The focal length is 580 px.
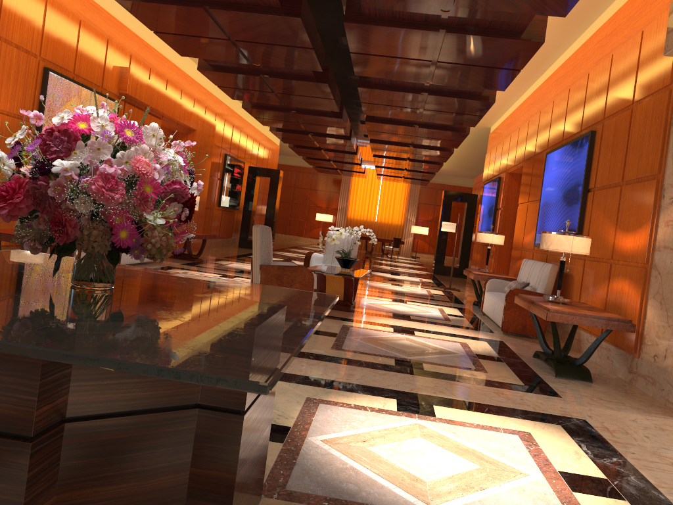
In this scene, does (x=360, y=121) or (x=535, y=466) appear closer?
(x=535, y=466)

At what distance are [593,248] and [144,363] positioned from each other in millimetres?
6249

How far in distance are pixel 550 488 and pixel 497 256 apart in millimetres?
9922

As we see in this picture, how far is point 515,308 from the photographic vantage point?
23.3 feet

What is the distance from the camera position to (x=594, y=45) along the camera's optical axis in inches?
296

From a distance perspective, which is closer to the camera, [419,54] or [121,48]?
[419,54]

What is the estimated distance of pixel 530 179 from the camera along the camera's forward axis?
1000 cm

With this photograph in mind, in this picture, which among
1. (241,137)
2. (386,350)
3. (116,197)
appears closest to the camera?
(116,197)

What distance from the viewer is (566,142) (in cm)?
811

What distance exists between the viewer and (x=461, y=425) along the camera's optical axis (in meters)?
3.41

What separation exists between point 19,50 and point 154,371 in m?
7.13

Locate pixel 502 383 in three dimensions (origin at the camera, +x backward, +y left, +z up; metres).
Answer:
(-4.59, -1.31, -1.22)

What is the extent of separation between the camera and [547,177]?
28.5 ft

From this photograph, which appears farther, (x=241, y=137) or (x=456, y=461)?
(x=241, y=137)

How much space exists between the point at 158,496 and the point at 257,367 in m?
0.70

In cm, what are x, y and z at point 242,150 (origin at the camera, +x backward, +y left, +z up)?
(-1734, 281, 235)

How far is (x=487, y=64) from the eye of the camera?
7.19m

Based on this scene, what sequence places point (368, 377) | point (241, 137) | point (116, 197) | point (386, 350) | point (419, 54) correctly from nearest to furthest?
point (116, 197) < point (368, 377) < point (386, 350) < point (419, 54) < point (241, 137)

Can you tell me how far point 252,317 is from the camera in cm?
183

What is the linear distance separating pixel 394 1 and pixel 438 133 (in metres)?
6.67

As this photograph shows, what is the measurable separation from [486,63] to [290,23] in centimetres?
245

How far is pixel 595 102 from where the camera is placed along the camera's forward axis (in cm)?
710

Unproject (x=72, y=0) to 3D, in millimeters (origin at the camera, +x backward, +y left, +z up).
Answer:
(-7913, 3586, 3108)
